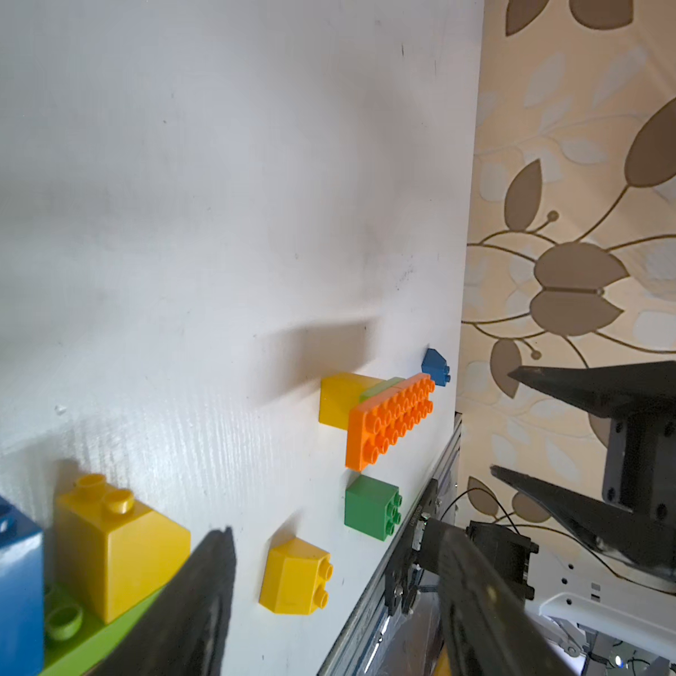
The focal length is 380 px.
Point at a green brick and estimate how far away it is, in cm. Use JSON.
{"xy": [370, 510], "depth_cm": 31.8}
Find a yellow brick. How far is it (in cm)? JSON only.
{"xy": [123, 547], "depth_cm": 11.4}
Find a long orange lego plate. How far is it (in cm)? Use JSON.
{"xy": [386, 416], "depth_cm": 21.8}
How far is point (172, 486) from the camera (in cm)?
16.7
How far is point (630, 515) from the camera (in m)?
0.200
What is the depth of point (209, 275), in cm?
17.2
